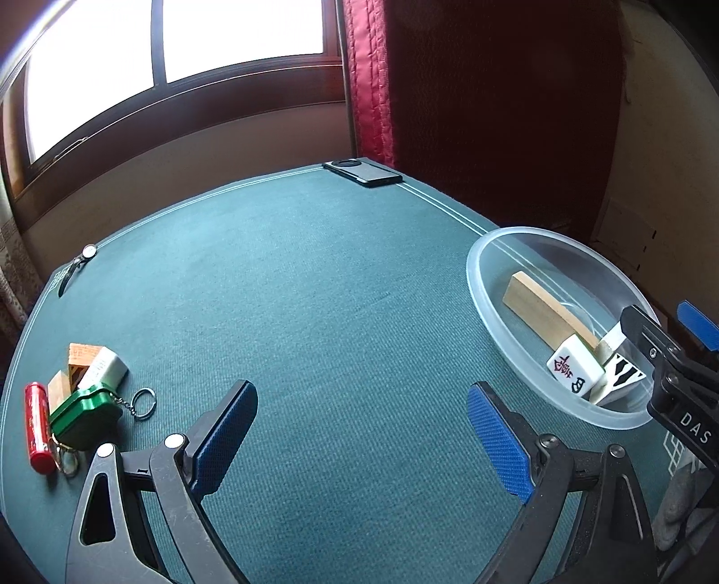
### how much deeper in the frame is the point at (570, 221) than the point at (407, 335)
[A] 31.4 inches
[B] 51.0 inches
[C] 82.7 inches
A

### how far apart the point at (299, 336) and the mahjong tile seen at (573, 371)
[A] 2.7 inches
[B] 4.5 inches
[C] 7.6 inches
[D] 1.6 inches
C

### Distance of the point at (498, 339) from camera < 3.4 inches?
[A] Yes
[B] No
B

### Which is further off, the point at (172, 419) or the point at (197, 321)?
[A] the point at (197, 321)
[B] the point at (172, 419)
A

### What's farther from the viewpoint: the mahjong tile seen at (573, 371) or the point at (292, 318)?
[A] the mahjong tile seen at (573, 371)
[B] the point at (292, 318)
B

